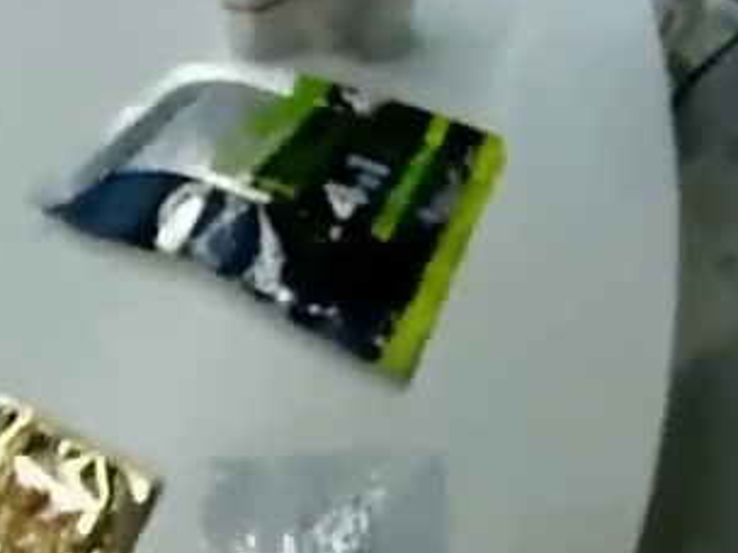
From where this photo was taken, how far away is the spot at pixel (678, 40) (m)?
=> 1.500 meters.
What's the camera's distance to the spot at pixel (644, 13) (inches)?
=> 13.6 inches.
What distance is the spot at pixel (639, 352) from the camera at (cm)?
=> 16.5 centimeters.
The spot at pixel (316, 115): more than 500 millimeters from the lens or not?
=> No.
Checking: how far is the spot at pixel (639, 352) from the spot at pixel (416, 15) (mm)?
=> 222 millimeters.
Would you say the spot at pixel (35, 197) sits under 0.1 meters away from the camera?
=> No.
